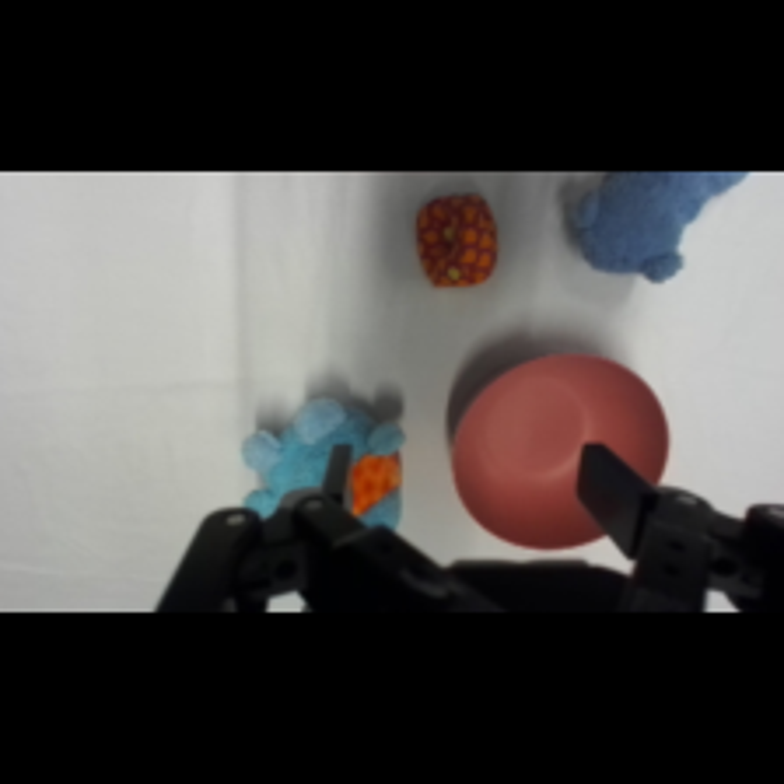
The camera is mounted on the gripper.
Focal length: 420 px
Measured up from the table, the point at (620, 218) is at 6.3 cm.
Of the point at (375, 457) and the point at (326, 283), the point at (326, 283) is lower.
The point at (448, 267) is 4.4 cm above the table.
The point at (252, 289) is 0.0 cm above the table.
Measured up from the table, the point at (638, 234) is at 6.8 cm.
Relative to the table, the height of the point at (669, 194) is 5.0 cm.
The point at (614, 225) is 6.4 cm above the table.
